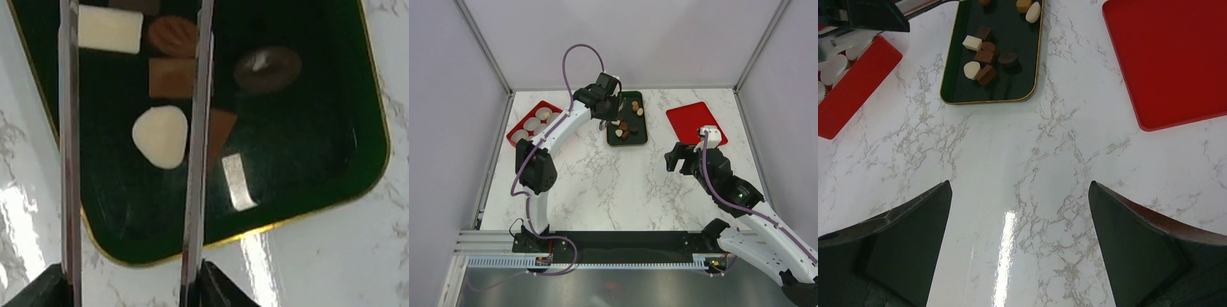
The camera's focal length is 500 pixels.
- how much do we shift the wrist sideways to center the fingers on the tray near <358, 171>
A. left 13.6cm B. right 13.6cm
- B. right 13.6cm
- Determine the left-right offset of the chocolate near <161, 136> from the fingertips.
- right 1.6cm
